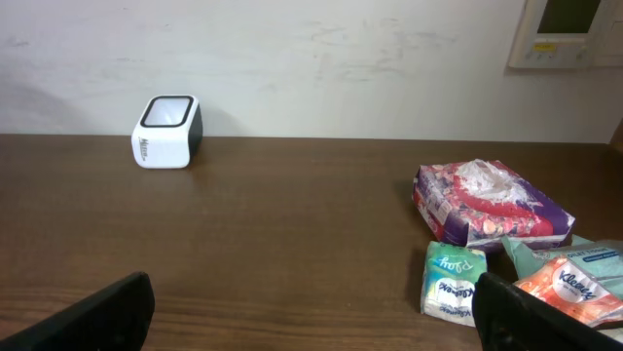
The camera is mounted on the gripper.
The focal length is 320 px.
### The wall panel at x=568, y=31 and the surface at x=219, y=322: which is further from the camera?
the wall panel at x=568, y=31

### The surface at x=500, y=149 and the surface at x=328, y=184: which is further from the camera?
the surface at x=500, y=149

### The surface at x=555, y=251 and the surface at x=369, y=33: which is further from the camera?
the surface at x=369, y=33

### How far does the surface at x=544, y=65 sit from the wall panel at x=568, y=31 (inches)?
roughly 2.2 inches

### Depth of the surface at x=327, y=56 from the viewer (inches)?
roughly 21.6 inches

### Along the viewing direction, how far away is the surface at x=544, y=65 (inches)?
roughly 21.0 inches

